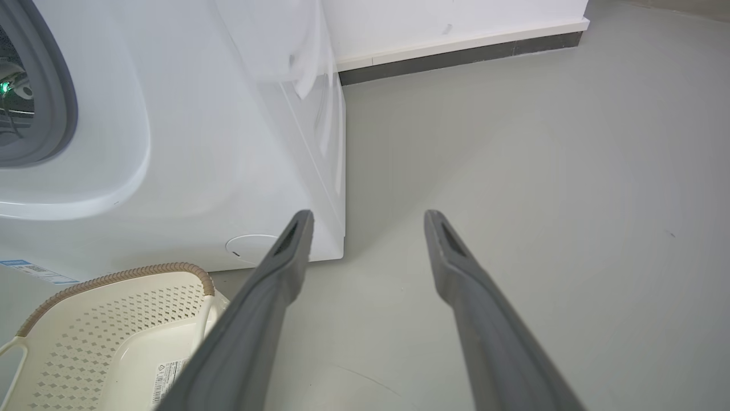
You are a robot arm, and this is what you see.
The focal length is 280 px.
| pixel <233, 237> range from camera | 16.2 inches |
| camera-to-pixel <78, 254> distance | 17.2 inches |
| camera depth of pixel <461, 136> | 25.7 inches |
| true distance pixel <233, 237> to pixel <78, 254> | 10.8 inches |
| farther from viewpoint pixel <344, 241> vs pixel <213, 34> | pixel <344, 241> |
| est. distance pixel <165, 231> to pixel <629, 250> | 28.0 inches |
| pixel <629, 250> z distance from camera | 17.2 inches |
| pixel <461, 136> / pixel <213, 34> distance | 22.5 inches |
